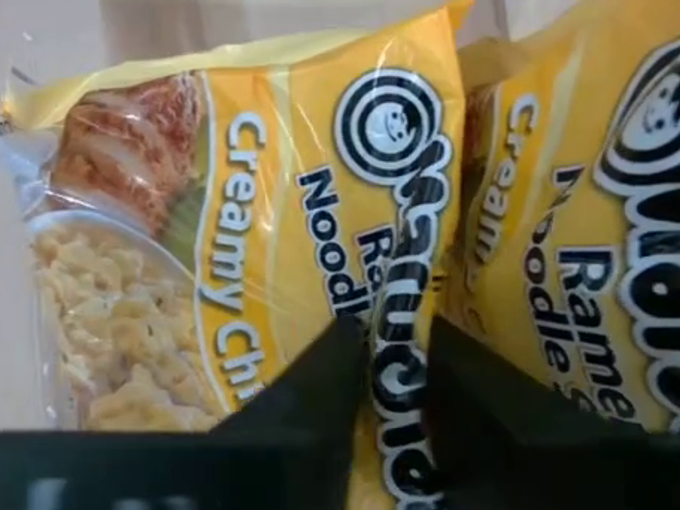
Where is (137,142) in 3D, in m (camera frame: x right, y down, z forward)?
(-0.043, -0.024, 0.102)

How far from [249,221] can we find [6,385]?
103 millimetres

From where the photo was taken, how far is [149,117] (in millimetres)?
102

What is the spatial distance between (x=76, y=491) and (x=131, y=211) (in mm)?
76

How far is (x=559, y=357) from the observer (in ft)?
0.269

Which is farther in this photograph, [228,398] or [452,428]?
[228,398]

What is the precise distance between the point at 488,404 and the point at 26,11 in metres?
0.167

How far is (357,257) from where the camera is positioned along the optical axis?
9.8cm

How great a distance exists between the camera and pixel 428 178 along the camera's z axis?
0.298ft

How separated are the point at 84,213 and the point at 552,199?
0.095 m

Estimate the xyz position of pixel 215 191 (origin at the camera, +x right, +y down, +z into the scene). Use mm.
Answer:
(-26, -13, 99)

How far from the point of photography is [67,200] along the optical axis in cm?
10.5

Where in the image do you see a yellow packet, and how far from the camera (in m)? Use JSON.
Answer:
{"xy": [293, 206], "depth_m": 0.098}

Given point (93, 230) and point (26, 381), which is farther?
point (26, 381)

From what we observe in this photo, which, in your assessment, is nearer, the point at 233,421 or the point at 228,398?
the point at 233,421

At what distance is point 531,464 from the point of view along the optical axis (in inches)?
2.05

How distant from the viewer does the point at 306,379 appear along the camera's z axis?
0.072 metres

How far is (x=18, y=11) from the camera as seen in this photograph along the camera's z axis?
14.3 centimetres
